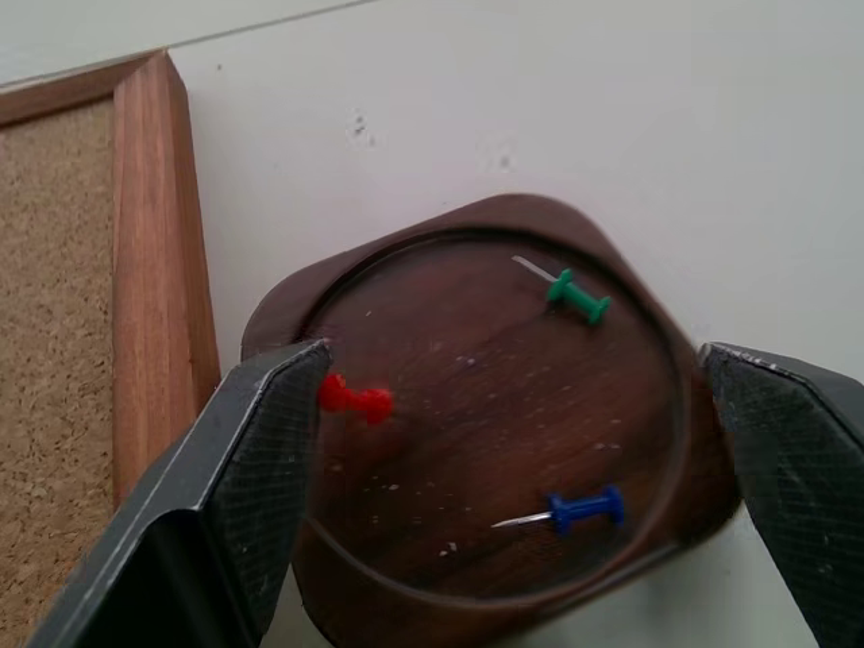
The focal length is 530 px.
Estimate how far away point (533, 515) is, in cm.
10.4
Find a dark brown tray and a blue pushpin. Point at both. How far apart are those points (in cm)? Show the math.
Dark brown tray: at (527, 404), depth ≈ 11.7 cm
Blue pushpin: at (562, 512), depth ≈ 10.2 cm
Offset in the image plane ≈ 1.9 cm
Depth offset = 11.7 - 10.2 = 1.5 cm
Total distance = sqrt(offset in the image plane^2 + depth offset^2) = sqrt(1.9^2 + 1.5^2) = 2.4 cm
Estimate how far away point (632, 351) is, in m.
0.12
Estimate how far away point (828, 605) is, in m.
0.07
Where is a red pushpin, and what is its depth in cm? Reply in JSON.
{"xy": [334, 397], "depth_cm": 11.4}
